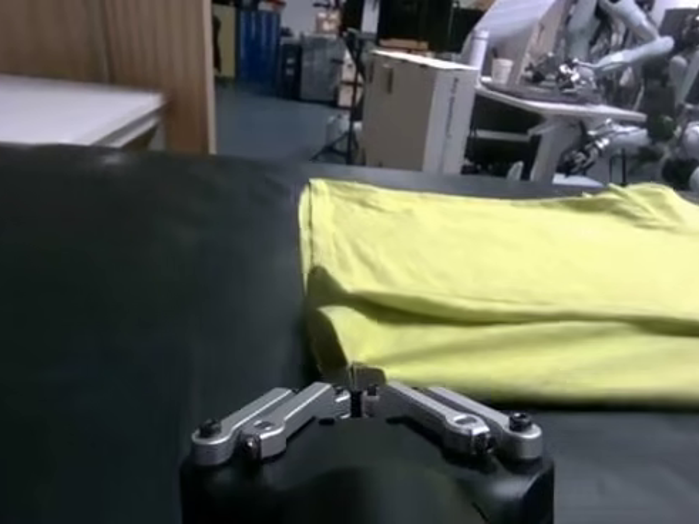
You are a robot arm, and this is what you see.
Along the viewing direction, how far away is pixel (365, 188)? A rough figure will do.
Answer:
Pixel (365, 188) sits about 51 centimetres away.
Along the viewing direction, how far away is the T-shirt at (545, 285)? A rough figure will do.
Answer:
The T-shirt at (545, 285) sits about 36 centimetres away.
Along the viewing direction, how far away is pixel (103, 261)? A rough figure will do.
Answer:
Pixel (103, 261) sits about 33 centimetres away.
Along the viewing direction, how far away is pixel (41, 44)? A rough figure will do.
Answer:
Pixel (41, 44) sits about 120 centimetres away.
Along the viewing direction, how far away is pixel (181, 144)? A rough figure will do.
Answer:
Pixel (181, 144) sits about 111 centimetres away.
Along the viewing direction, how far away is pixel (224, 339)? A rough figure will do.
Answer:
Pixel (224, 339) sits about 27 centimetres away.
